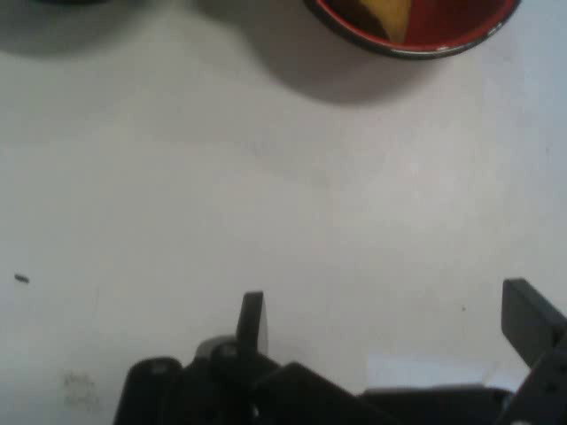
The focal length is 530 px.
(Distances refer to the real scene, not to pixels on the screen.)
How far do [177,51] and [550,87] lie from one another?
26.0 cm

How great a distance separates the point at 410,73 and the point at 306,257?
0.146 metres

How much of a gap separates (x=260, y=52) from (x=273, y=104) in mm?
36

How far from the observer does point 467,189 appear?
1.201 feet

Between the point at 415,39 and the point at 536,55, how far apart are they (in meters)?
0.091

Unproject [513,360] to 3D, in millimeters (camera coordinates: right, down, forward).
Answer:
(151, 99, 358)

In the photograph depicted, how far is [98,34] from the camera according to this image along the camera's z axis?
13.61 inches

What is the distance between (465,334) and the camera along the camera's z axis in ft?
1.166

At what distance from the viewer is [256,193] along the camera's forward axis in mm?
348

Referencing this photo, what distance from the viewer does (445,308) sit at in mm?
355

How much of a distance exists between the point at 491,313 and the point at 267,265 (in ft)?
0.502

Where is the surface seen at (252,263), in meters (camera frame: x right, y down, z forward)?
(-0.021, 0.033, 0.343)

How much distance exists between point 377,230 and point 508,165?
0.104 metres

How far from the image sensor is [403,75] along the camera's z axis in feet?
1.211

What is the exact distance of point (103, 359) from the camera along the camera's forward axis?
1.069ft

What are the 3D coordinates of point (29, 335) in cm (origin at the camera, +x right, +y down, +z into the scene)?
(-15.1, 7.4, 32.2)

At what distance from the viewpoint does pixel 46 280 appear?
1.071 ft

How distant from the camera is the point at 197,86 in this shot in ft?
1.149
